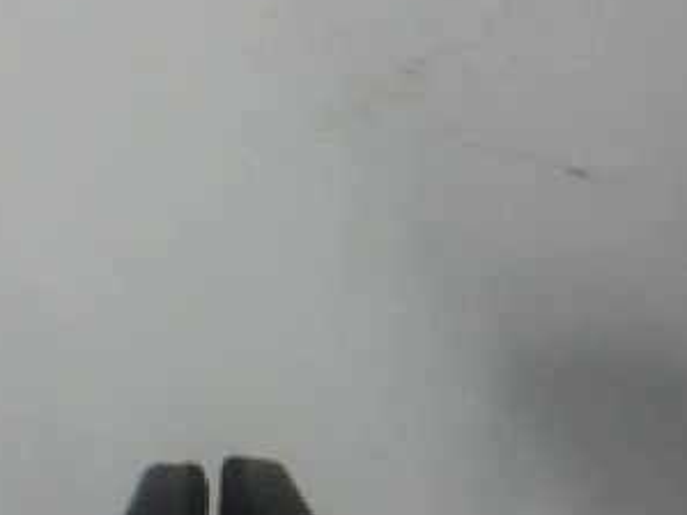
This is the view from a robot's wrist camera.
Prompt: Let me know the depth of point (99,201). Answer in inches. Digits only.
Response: 8.5

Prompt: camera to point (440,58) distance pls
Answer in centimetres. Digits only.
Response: 19.1

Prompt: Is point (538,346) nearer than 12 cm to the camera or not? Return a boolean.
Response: False

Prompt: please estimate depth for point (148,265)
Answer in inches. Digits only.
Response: 8.3

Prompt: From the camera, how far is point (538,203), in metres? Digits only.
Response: 0.183

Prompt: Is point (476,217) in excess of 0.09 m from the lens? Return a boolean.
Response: True

